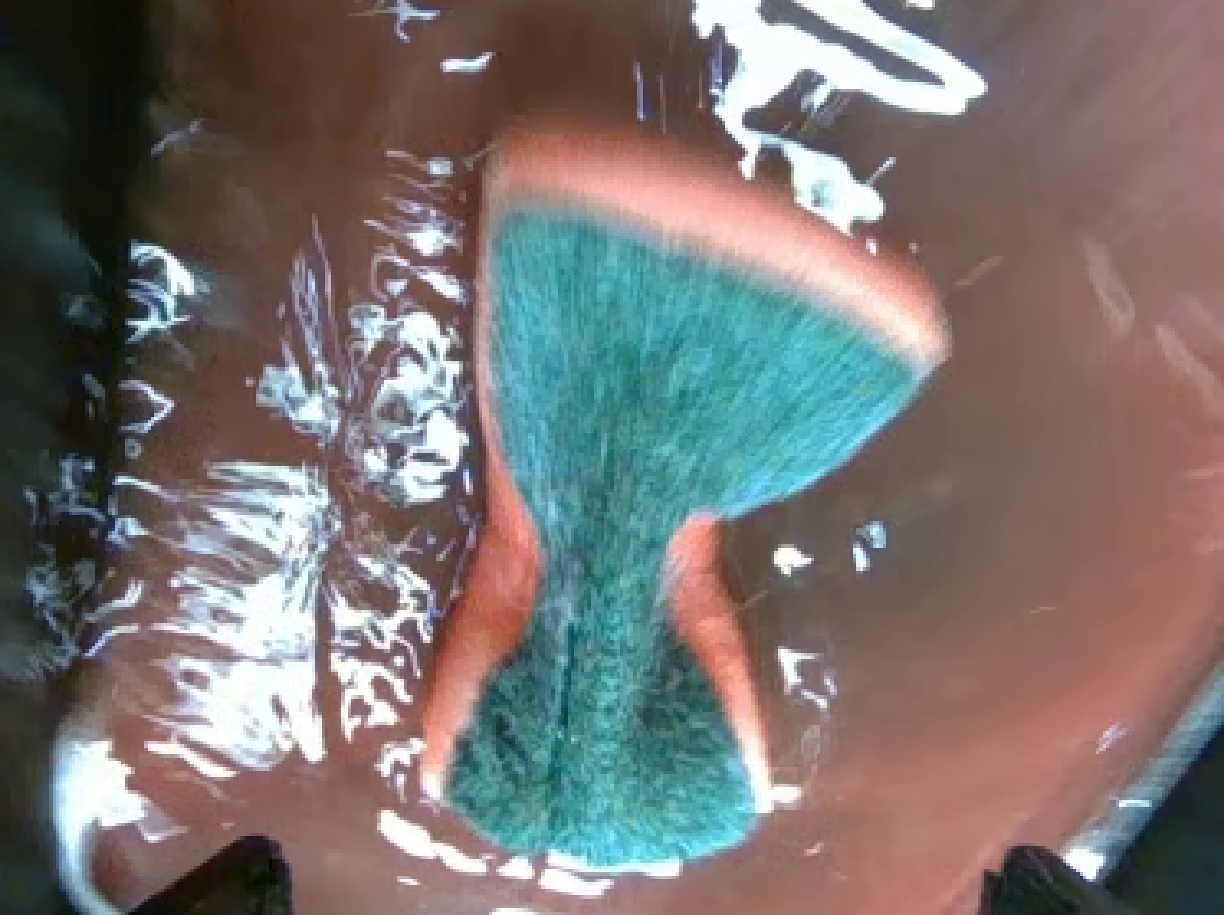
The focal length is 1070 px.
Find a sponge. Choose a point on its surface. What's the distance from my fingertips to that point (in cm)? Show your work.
Where the fingertips would meet: at (631, 894), depth ≈ 9.5 cm
Sponge: at (707, 345), depth ≈ 10.5 cm
Forward = object depth − fingertip depth = 10.5 − 9.5 = 1.0 cm
Right of the fingertips ≈ 0.7 cm
Down from the fingertips ≈ -5.1 cm
Straight-line distance = √(forward² + right² + down²) = √(1.0² + 0.7² + (-5.1)²) = 5.2 cm
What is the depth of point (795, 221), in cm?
13.1
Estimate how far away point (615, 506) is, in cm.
11.8
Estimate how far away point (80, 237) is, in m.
0.127
